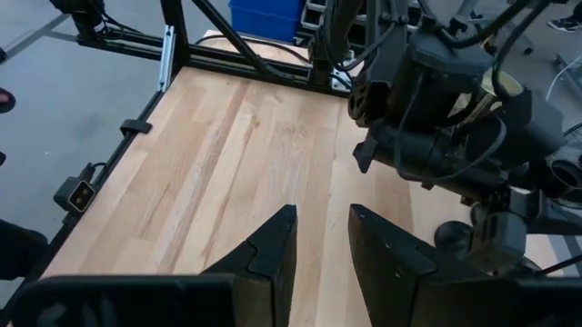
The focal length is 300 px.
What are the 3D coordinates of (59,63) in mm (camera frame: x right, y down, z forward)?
(-1574, -690, 1958)

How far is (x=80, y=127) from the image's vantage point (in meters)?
1.634

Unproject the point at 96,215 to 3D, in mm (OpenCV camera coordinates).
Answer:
(-342, 87, 506)

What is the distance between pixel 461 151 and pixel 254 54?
58.6 cm

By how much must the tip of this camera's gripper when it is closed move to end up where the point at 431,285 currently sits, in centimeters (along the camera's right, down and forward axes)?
(1.4, 0.3, -5.7)

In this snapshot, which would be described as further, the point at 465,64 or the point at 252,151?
the point at 252,151

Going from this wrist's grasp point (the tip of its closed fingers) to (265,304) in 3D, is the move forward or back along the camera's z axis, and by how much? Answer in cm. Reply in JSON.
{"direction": "back", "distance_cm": 5.5}

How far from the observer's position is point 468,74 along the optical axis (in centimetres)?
23.1

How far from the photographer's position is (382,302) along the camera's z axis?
0.243 feet

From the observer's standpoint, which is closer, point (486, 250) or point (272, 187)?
point (486, 250)

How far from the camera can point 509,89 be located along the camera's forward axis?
0.833 feet

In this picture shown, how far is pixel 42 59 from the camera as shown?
6.419ft

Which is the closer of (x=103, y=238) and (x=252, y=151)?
(x=103, y=238)

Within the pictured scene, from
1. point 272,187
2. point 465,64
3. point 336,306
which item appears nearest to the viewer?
point 465,64

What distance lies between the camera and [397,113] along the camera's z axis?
272 millimetres

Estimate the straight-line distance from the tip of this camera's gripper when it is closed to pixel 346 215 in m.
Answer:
0.468

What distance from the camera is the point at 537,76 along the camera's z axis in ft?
8.341

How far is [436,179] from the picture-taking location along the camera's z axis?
27.9 centimetres

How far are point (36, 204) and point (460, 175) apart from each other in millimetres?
1716

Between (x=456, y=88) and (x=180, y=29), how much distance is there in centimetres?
67.2

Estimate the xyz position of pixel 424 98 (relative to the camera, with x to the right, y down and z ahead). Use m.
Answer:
(0.110, -0.057, 0.247)

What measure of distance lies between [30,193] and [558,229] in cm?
184.6

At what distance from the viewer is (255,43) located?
0.877 meters

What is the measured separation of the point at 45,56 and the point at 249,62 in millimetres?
2061

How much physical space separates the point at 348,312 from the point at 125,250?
1.226ft

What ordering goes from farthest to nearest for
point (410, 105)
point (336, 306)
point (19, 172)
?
point (19, 172), point (336, 306), point (410, 105)

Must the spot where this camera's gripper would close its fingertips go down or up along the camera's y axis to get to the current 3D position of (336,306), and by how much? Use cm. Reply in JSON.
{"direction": "down", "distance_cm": 20.5}
